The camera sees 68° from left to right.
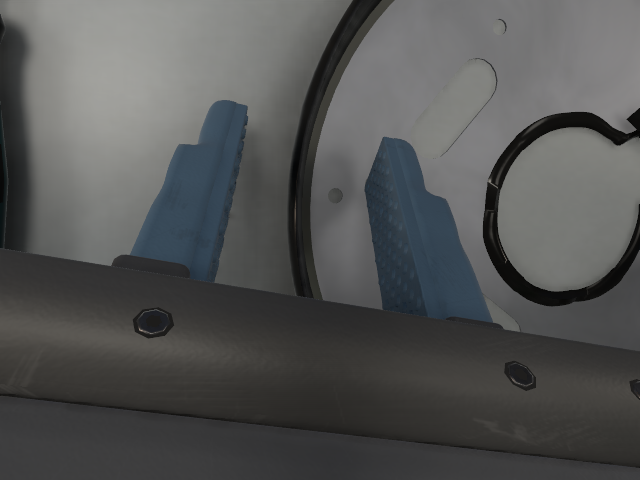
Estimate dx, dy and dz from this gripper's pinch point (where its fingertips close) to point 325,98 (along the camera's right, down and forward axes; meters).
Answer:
(0.005, -0.021, 0.016)

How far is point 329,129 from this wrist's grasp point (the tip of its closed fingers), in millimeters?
22

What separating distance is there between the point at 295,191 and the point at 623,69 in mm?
148

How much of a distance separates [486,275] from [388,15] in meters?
0.104

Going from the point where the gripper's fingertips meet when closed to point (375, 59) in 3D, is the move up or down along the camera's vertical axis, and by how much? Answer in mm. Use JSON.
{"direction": "up", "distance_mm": 35}

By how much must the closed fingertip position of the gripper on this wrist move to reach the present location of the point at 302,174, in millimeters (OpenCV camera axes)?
(-3, 6, 16)

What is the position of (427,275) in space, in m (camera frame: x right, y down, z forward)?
(0.023, 0.007, 0.100)

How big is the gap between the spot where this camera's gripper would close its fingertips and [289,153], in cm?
1.9

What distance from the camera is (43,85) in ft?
0.487

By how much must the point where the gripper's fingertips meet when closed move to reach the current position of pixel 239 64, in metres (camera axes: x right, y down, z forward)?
(-0.024, -0.030, 0.010)

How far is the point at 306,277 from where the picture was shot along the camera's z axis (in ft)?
0.558

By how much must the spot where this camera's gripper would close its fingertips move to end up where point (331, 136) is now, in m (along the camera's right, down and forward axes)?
(0.007, -0.008, 0.019)

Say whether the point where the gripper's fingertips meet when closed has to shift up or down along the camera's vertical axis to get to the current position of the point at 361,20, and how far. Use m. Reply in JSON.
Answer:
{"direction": "up", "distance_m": 0.047}

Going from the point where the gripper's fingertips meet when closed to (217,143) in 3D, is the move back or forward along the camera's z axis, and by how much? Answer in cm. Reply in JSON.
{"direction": "back", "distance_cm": 3.1}

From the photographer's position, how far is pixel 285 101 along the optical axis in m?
0.165

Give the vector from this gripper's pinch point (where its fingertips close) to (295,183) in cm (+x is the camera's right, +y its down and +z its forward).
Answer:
(-0.4, 1.2, -0.7)

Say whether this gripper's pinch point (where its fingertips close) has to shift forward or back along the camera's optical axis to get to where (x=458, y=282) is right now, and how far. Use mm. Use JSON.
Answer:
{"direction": "back", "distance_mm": 50}

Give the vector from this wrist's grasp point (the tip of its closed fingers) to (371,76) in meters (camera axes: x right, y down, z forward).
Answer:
(0.022, -0.029, 0.020)

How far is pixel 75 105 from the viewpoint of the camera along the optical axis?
0.151 metres

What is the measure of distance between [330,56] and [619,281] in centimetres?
15.6
